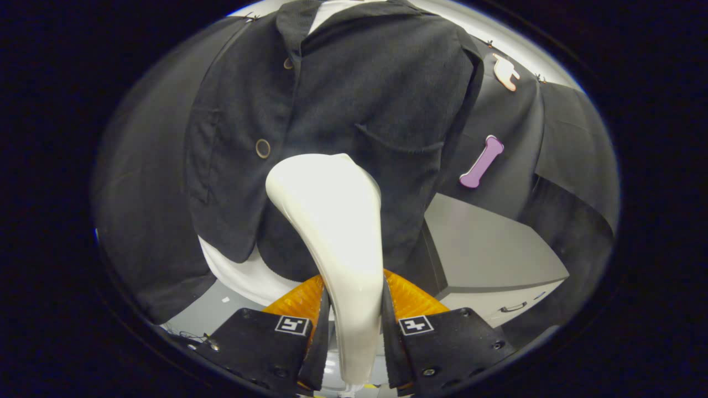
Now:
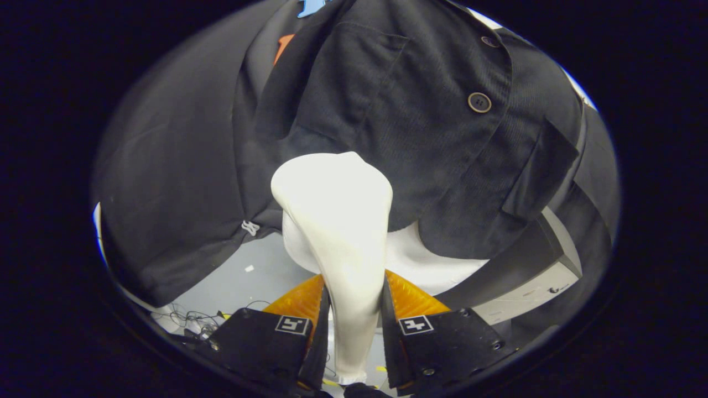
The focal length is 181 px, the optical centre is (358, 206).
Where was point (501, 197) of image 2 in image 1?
hidden
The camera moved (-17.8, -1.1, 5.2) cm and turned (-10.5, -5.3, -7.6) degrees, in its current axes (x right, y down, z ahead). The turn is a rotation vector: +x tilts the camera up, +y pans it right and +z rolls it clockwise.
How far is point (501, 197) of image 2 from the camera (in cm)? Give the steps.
Same point in image 1: hidden, so can't triangulate
Depth by eye ≈ 15.4 cm
